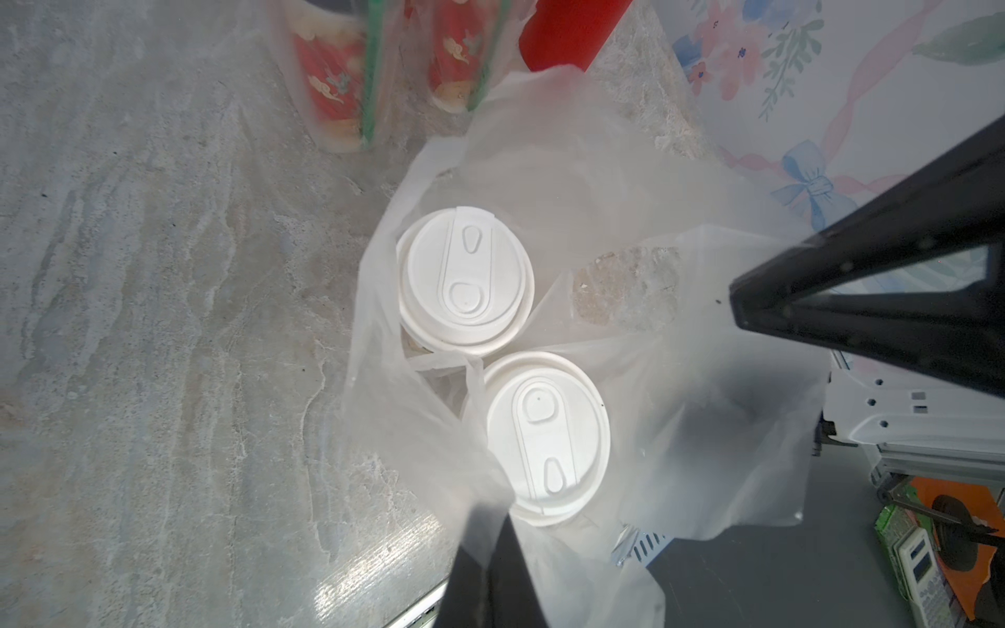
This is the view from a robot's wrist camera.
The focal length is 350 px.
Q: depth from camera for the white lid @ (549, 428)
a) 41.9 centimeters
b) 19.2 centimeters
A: b
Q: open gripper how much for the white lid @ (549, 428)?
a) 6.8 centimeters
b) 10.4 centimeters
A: a
